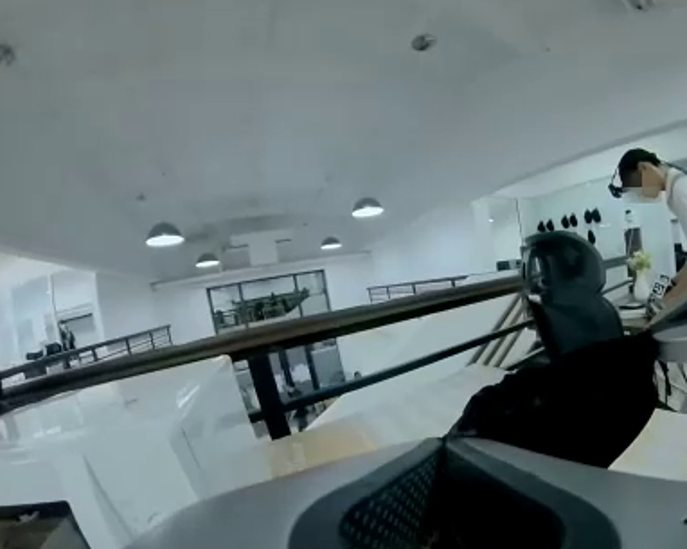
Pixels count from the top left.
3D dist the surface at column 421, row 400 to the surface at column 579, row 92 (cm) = 321
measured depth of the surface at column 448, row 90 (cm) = 299
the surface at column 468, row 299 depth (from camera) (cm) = 91
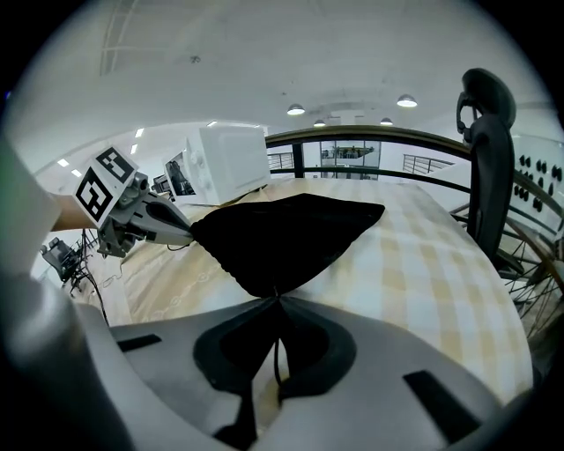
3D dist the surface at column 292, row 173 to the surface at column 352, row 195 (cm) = 59
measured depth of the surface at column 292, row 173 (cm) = 87
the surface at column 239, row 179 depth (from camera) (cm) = 43
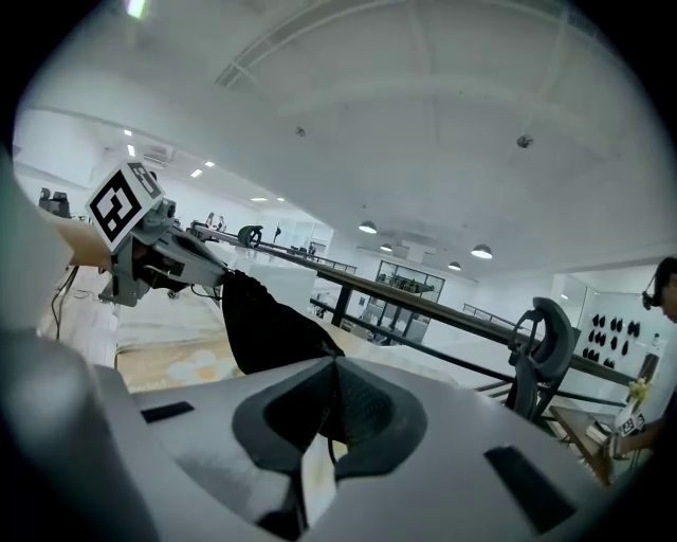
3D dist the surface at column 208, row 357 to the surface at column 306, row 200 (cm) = 476
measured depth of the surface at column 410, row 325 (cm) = 674
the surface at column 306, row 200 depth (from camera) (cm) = 434
